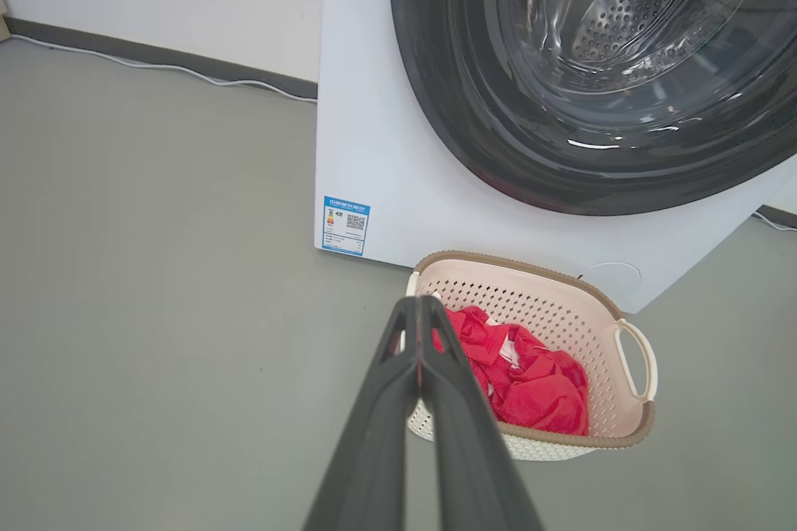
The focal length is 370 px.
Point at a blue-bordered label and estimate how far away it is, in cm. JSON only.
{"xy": [344, 213], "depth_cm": 53.0}
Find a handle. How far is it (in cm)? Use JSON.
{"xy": [624, 325], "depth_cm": 47.2}
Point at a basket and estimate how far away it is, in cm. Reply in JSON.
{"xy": [529, 295], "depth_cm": 53.7}
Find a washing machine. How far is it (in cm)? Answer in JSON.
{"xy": [562, 132], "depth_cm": 41.2}
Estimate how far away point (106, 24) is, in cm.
75.3
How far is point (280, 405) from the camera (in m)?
0.439
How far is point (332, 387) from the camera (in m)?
0.468
